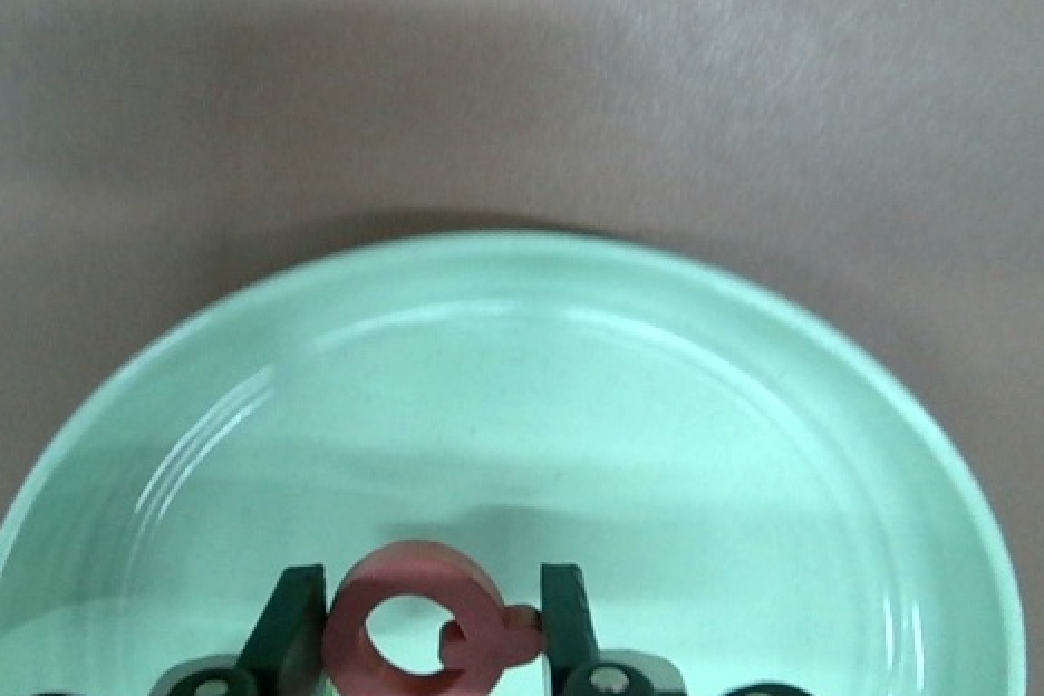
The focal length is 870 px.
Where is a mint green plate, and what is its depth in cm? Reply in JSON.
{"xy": [523, 398], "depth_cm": 16.5}
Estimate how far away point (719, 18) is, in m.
0.15
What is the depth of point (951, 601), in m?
0.16
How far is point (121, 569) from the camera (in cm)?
17.1
